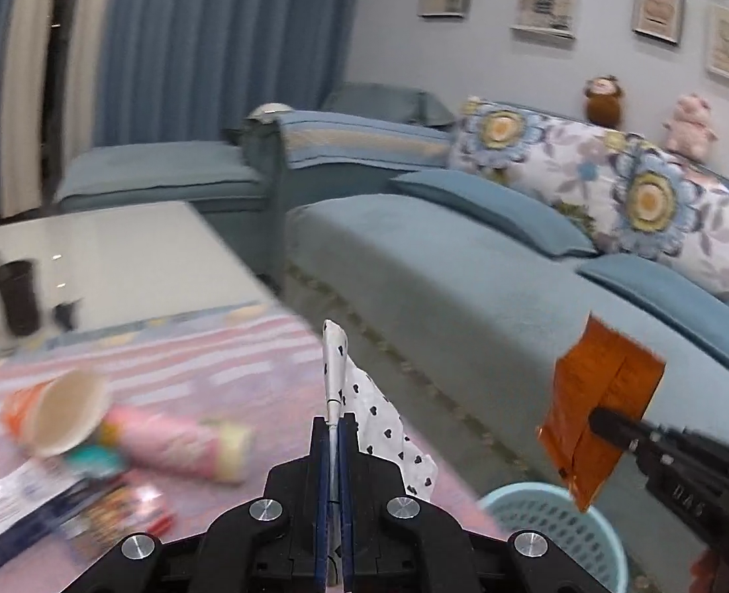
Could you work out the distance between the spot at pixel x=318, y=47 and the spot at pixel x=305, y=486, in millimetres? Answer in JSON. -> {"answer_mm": 2650}
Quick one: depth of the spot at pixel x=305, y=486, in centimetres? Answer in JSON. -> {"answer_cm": 8.5}
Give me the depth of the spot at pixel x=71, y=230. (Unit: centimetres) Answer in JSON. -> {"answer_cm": 78.7}
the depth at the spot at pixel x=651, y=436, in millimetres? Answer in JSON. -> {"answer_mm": 175}
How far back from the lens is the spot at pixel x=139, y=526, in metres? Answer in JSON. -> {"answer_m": 0.235}
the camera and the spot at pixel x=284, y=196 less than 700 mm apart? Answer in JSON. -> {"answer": false}
